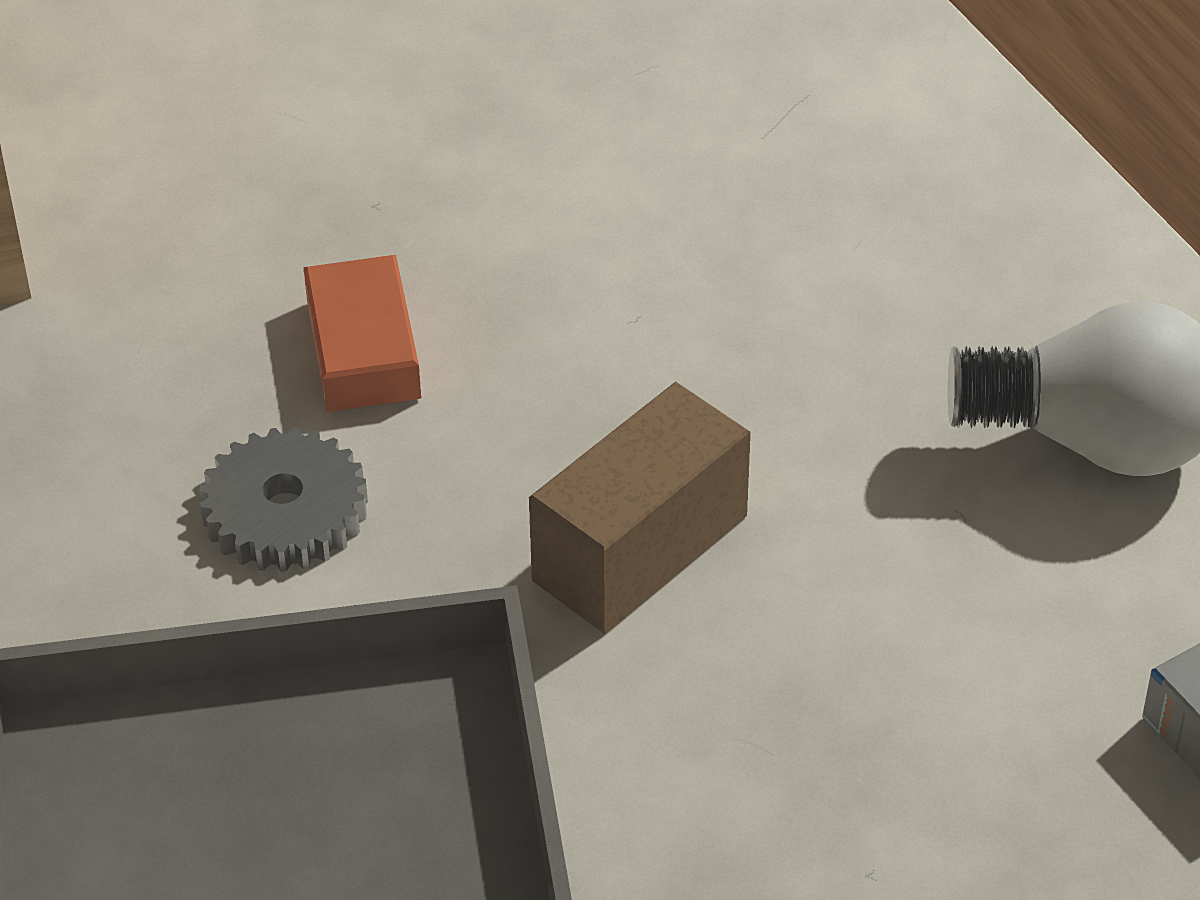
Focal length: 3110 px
The distance from the camera to the bulb at (1095, 388) is 93.5 centimetres.
As far as I can tell, the spot at (602, 310) is 101.8 centimetres from the camera.
Straight-line distance, the box at (639, 506) to the spot at (602, 310): 12.7 centimetres.
Along the camera's viewing axis, the spot at (1173, 484) is 96.5 centimetres out.
The distance of the block at (362, 333) from the spot at (92, 249) is about 11.2 centimetres.
The camera sees the box at (639, 506) at a depth of 90.8 centimetres.
Looking at the spot at (70, 820) and the spot at (92, 249), the one further back is the spot at (92, 249).
